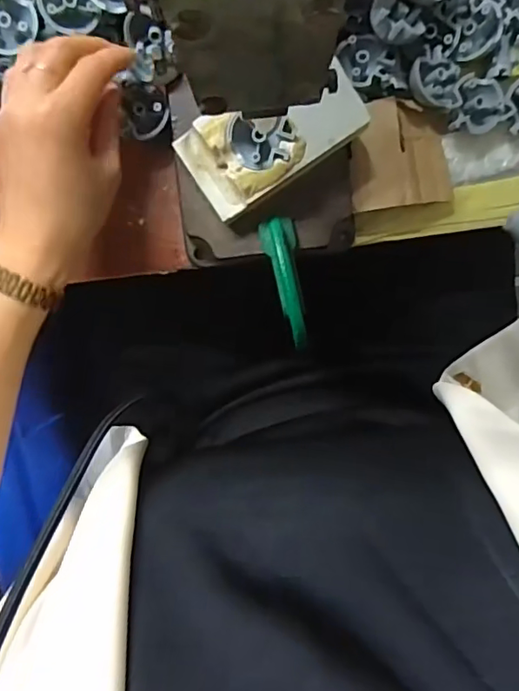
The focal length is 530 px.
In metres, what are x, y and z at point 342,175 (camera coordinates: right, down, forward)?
(0.055, -0.113, 0.346)

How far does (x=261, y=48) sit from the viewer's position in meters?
0.170

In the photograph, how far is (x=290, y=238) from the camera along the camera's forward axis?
1.107ft

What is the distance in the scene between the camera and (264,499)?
0.260 m

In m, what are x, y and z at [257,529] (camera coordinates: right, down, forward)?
(0.000, 0.081, 0.239)

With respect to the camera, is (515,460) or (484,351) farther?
(484,351)

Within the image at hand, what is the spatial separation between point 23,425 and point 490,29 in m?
0.464

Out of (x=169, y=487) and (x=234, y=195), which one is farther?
(x=234, y=195)

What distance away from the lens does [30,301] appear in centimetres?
30.2

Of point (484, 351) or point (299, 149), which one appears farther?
point (484, 351)

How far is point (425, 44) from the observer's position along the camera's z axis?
0.343 metres

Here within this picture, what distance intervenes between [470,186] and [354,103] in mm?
111

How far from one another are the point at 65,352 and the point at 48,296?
0.647 ft

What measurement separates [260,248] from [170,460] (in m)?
0.145

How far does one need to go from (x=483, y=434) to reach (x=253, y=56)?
20.1 centimetres

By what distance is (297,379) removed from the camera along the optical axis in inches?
17.91

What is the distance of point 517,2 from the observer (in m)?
0.348

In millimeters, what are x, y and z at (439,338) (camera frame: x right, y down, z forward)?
(152, -8, 446)

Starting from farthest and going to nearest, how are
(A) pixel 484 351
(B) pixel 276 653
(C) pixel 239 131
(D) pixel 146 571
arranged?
(A) pixel 484 351 → (C) pixel 239 131 → (D) pixel 146 571 → (B) pixel 276 653

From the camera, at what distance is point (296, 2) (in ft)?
0.484

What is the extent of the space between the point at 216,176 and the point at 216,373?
19.1cm

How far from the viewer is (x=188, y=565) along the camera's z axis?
0.735 ft

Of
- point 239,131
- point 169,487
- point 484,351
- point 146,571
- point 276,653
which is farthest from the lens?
point 484,351
